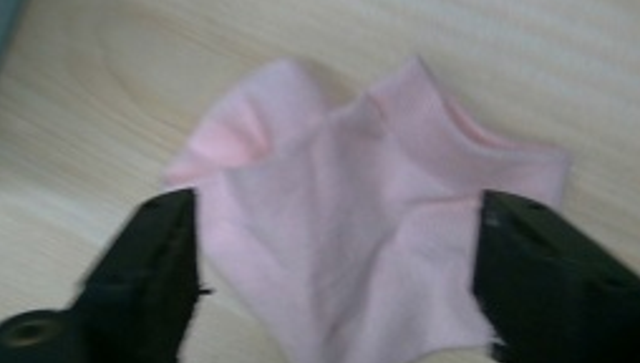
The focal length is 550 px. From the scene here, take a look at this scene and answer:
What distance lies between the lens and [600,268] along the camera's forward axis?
0.073m

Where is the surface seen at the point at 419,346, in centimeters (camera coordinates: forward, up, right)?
(17.2, -5.2, 3.1)

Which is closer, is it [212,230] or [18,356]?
[18,356]

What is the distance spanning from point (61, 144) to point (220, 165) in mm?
55

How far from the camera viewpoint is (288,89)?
17.3 centimetres

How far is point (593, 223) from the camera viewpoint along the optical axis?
0.168 m

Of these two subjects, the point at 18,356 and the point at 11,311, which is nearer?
the point at 18,356

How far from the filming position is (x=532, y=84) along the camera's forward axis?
0.168 metres

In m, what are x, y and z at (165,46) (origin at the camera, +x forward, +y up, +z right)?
(0.175, 0.044, -0.050)

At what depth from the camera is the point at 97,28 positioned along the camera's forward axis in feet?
0.580

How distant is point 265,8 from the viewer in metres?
0.173

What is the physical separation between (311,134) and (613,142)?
0.090 metres

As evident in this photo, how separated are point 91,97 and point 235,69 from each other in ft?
0.161

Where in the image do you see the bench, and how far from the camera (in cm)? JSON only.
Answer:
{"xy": [512, 8], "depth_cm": 16.8}

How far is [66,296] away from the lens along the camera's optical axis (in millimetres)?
180

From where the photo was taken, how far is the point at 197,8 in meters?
0.174

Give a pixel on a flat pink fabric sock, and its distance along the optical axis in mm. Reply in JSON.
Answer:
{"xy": [374, 245], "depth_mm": 172}

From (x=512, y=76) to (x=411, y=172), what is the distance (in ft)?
0.135
